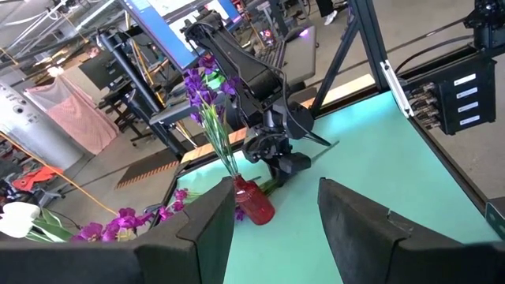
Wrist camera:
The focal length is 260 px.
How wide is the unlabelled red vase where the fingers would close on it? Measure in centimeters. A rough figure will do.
5 cm
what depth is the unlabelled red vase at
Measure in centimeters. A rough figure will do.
53 cm
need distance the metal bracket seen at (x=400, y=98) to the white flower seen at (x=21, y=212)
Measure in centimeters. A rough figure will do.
77 cm
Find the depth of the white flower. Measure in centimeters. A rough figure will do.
40 cm
